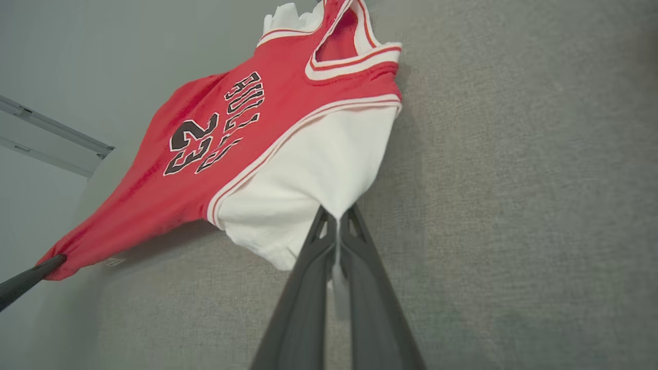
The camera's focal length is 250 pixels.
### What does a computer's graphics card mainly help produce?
Images on the screen

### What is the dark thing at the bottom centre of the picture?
It is a gripper with dark fingers pinching white fabric.

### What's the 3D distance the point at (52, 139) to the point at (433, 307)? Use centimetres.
Straight line: 113.2 cm.

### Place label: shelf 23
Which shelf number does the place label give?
Shelf 23

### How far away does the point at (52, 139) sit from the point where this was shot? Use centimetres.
It's roughly 75.8 cm from the lens.

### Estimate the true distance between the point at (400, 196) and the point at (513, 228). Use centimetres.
They're about 6.7 cm apart.

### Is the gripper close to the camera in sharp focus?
No, it's blurry.

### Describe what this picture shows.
A red and white sports jersey lies on a grey textured surface, with dark gripper fingers pinching its white part and another dark tool holding it at the left.

